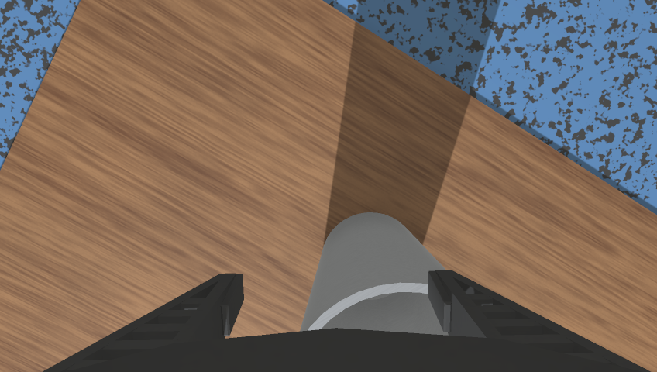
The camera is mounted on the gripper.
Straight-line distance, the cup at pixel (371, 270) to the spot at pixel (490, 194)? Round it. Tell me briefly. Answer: Around 12 centimeters.
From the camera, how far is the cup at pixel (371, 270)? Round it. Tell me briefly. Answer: Roughly 16 centimeters.
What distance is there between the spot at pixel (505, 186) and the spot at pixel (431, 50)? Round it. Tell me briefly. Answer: Straight line: 8 centimeters.
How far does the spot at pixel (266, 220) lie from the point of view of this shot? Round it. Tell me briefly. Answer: The camera is 26 centimeters from the spot at pixel (266, 220).
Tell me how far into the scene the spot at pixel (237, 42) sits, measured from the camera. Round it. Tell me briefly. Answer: 24 centimeters from the camera.
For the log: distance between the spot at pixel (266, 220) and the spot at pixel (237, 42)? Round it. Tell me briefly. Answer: They're about 9 centimeters apart.
